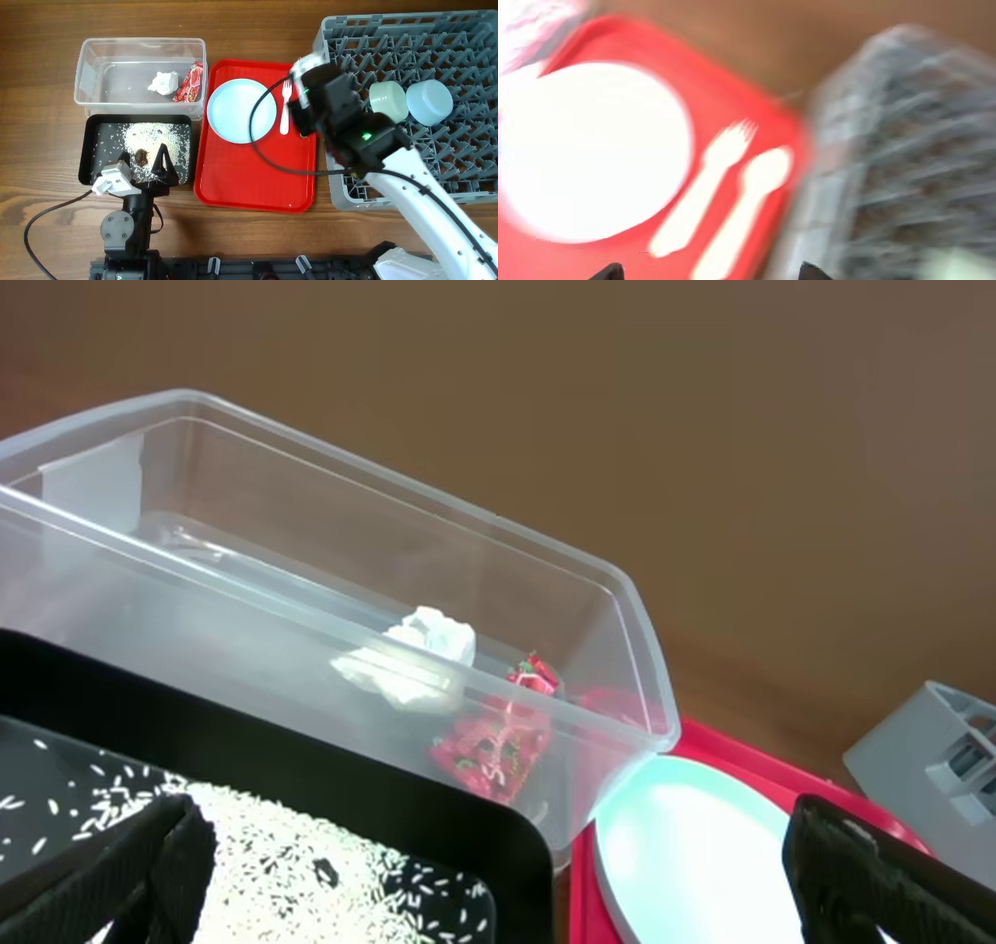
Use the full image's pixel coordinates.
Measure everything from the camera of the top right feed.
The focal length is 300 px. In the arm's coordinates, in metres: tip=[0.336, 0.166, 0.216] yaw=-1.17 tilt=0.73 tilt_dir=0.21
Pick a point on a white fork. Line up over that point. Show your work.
White fork: pixel (700, 195)
Where the gripper would land: (675, 262)
Gap right in the picture ≈ 0.025 m
Gap up in the picture ≈ 0.069 m
Picture right, in the arm's axes = (cos(yaw), sin(yaw)) = (cos(-1.17), sin(-1.17)) = (0.390, -0.921)
Picture up, in the arm's axes = (-sin(yaw), cos(yaw)) = (0.921, 0.390)
Move = gap right * picture right + gap up * picture up = 0.025 * (0.390, -0.921) + 0.069 * (0.921, 0.390) = (0.073, 0.004) m
Goal = tip + move = (0.336, 0.166) + (0.073, 0.004) = (0.409, 0.170) m
Length of the move = sqrt(0.073^2 + 0.004^2) = 0.073 m
Lined up already (within 0.02 m)? 0.073 >= 0.02, so no
